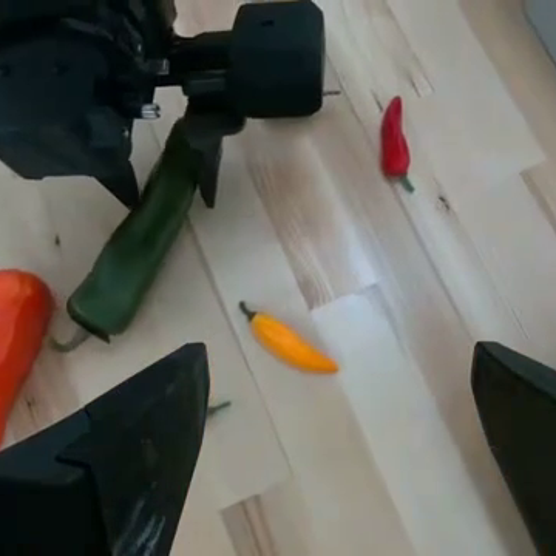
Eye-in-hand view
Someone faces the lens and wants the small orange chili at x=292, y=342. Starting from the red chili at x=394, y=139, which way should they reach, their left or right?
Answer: right
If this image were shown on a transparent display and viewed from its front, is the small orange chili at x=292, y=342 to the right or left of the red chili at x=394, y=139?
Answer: left
